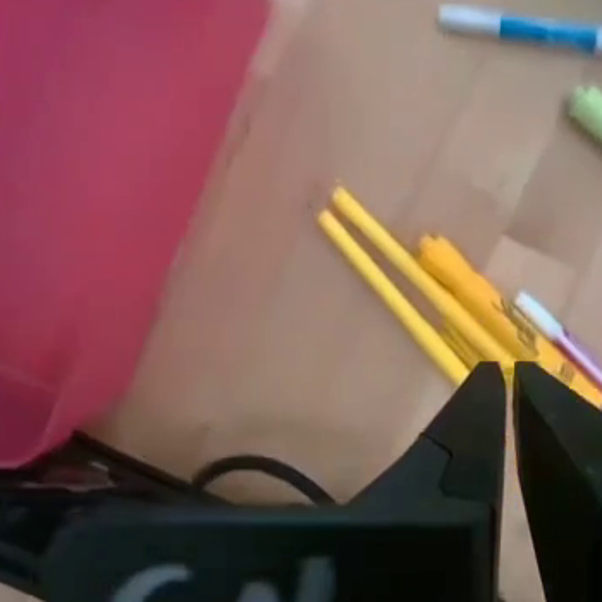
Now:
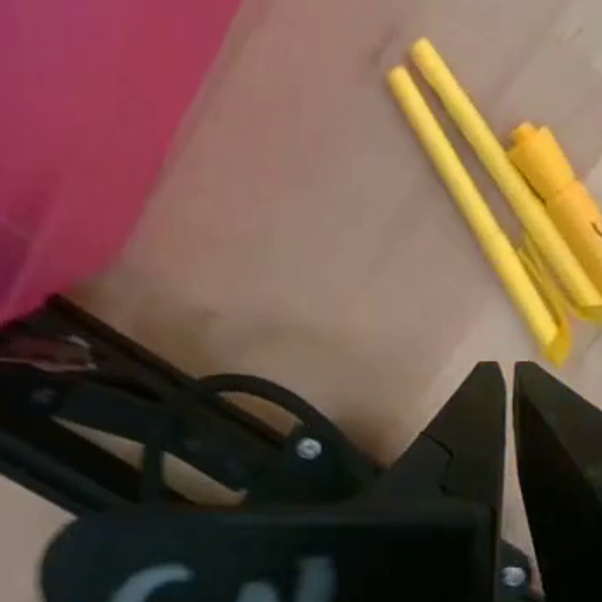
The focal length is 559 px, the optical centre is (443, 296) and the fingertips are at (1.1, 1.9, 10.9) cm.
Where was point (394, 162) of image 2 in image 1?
[333, 281]
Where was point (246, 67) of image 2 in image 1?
[212, 229]
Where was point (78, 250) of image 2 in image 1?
[94, 389]
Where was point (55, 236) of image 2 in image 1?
[79, 378]
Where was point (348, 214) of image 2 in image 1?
[304, 327]
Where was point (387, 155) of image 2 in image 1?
[326, 277]
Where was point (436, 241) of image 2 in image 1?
[377, 338]
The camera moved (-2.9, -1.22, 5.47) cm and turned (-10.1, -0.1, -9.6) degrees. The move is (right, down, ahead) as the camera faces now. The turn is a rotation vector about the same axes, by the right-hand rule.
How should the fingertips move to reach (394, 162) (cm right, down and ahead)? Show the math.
Match in image 1: (333, 281)
Lens distortion: small
With the camera's turn undone = (333, 281) rotated by (10.1, 0.1, 9.6) degrees = (344, 163)
Shift in x = 344 - 394 = -50 px
Pixels from centre = 344 - 443 = -99 px
Depth = (focal length * move right - pixels from centre * move ahead) / shift = (559 * (-2.9) - (-99) * 5.47) / (-50) = (-1621.1 - (-541.53)) / (-50) = -1079.57 / (-50) = 21.6 cm
Right of the camera = (x - centre x) * depth / focal length = (394 - 443) * 21.6 / 559 = -1.9 cm
Down from the camera = (y - centre y) * depth / focal length = (162 - 296) * 21.6 / 559 = -5.2 cm
From the fingertips = (right, down, depth) - fingertips = (-1.9, -5.2, 21.6) - (1.1, 1.9, 10.9) = (-3.0, -7.1, 10.7) cm
Would closing now pinch that exact spot? no
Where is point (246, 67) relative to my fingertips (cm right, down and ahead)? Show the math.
Match in image 1: (212, 229)
Lens distortion: small
With the camera's turn undone = (212, 229) rotated by (10.1, 0.1, 9.6) degrees = (226, 86)
Shift in x = 226 - 246 = -20 px
Pixels from centre = 226 - 443 = -217 px
Depth = (focal length * move right - pixels from centre * move ahead) / shift = (559 * (-2.9) - (-217) * 5.47) / (-20) = (-1621.1 - (-1186.99)) / (-20) = -434.11 / (-20) = 21.7 cm
Right of the camera = (x - centre x) * depth / focal length = (246 - 443) * 21.7 / 559 = -7.6 cm
Down from the camera = (y - centre y) * depth / focal length = (67 - 296) * 21.7 / 559 = -8.9 cm
From the fingertips = (right, down, depth) - fingertips = (-7.6, -8.9, 21.7) - (1.1, 1.9, 10.9) = (-8.7, -10.8, 10.8) cm
Would closing now pinch that exact spot? no
